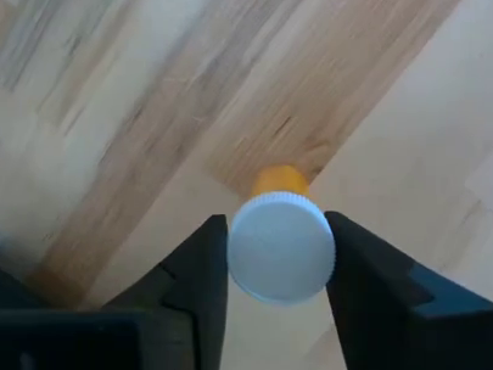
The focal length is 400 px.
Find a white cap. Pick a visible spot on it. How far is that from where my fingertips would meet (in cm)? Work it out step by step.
Where the fingertips would meet: pixel (272, 233), depth ≈ 11.0 cm
White cap: pixel (281, 239), depth ≈ 8.9 cm
Ahead = object depth - fingertip depth = 8.9 - 11.0 = -2.1 cm
Right of the fingertips ≈ 0.0 cm
Down from the fingertips ≈ -0.2 cm
Total distance = √(ahead² + right² + down²) = √((-2.1)² + 0.0² + (-0.2)²) = 2.1 cm
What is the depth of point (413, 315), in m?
0.06
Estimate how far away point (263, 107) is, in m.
0.15
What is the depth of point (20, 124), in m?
0.16
